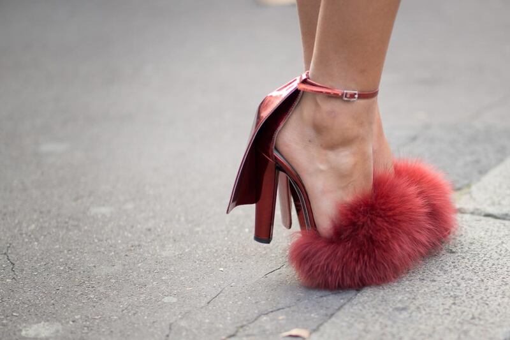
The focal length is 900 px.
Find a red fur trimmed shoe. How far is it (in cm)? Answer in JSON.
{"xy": [363, 220], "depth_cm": 100.0}
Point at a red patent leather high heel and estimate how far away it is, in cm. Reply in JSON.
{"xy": [273, 163], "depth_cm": 106.4}
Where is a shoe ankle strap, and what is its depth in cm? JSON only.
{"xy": [333, 92], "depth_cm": 99.6}
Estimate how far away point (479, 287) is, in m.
0.993
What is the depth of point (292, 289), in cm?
102.7
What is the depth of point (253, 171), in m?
1.086
